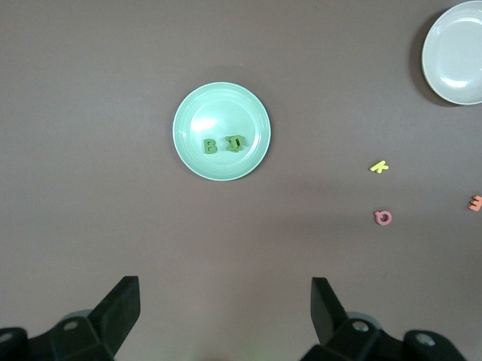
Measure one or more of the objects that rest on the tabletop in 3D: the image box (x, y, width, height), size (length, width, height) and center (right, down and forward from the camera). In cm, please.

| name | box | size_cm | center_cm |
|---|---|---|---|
| mint green plate | [172, 83, 98, 98] | [19.6, 19.5, 2.2] | [-3.9, -10.0, 61.2] |

